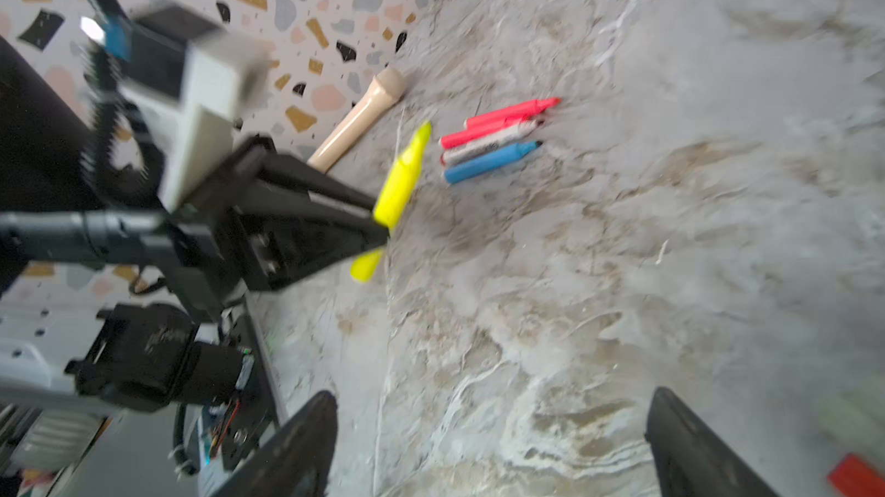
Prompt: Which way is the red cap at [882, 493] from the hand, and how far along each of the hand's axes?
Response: It's 0.154 m to the right, 0.076 m down and 0.022 m forward.

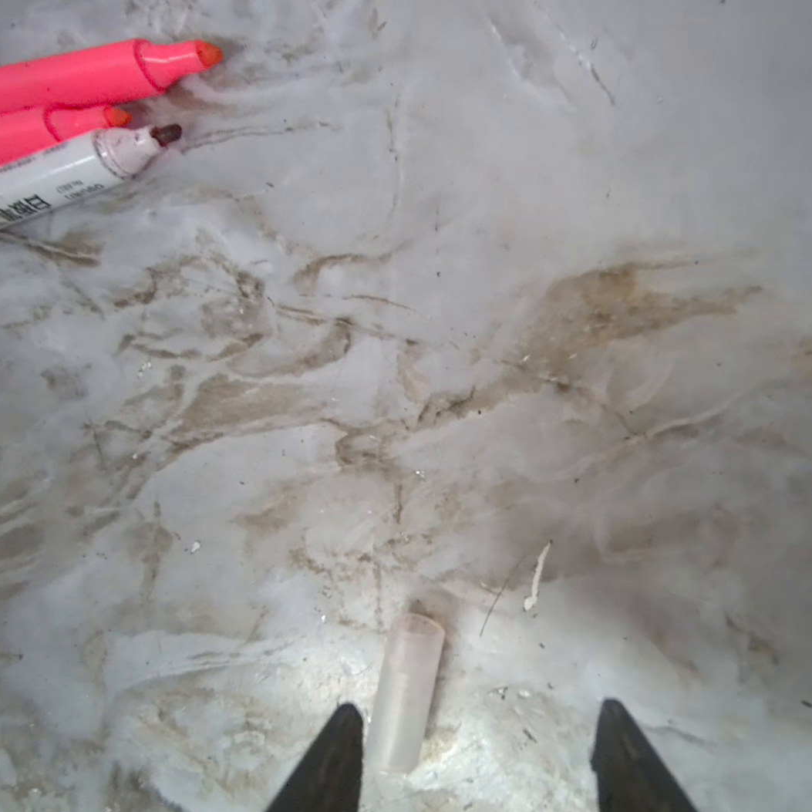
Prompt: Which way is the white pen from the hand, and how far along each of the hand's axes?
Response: It's 0.159 m to the left, 0.076 m up and 0.122 m forward.

